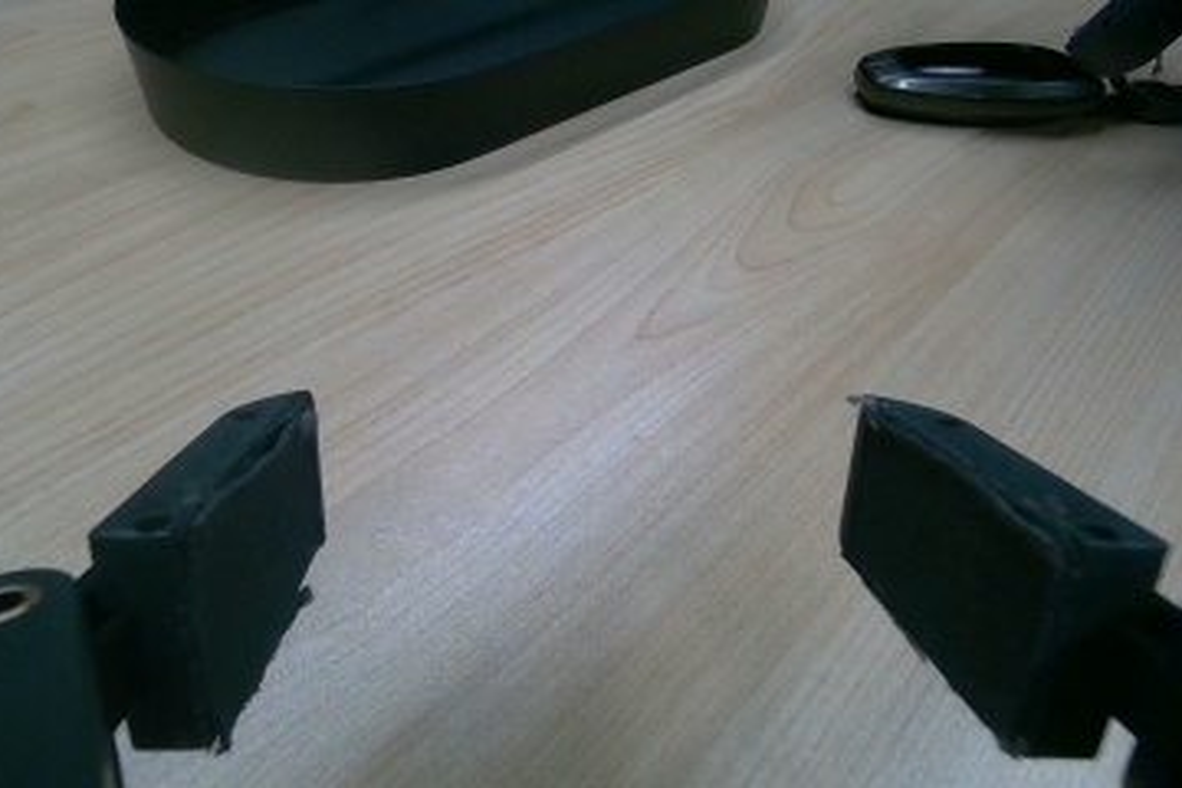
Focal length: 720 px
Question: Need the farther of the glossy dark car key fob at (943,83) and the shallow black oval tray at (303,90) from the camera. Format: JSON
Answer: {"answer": "glossy dark car key fob"}

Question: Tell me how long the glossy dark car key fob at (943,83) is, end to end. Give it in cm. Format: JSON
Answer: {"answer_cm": 8.6}

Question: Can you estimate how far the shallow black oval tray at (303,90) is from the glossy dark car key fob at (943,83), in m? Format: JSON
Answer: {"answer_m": 0.230}

